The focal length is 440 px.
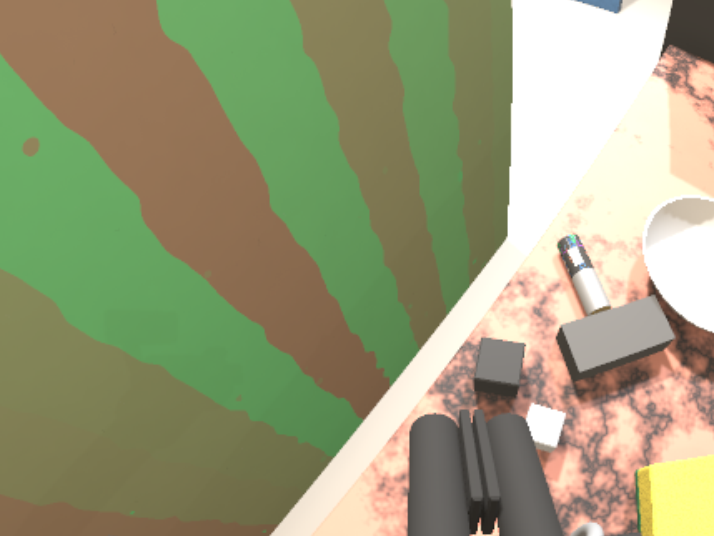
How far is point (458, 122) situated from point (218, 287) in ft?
1.598

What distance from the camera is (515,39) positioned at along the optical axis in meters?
1.808

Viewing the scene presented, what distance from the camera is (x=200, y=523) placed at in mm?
697

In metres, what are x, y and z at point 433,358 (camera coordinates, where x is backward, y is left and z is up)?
(-1.118, -0.198, -0.236)

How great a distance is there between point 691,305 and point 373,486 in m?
0.294

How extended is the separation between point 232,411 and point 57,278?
14.63 inches

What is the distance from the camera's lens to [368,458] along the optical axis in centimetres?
102.4

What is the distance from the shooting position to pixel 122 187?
1.161ft

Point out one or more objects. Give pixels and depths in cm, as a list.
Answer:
- bowl (711, 265): 29.7 cm
- block (545, 426): 25.7 cm
- sponge (691, 500): 19.3 cm
- battery (583, 275): 31.1 cm

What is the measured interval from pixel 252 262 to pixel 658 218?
0.440 meters

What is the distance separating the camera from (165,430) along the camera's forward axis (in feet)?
1.746

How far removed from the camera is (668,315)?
0.959 ft

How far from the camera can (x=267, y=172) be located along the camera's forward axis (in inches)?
18.85

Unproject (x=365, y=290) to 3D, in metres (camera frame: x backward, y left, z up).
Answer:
(-0.770, -0.015, -0.039)

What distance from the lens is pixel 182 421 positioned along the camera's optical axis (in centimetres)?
55.2
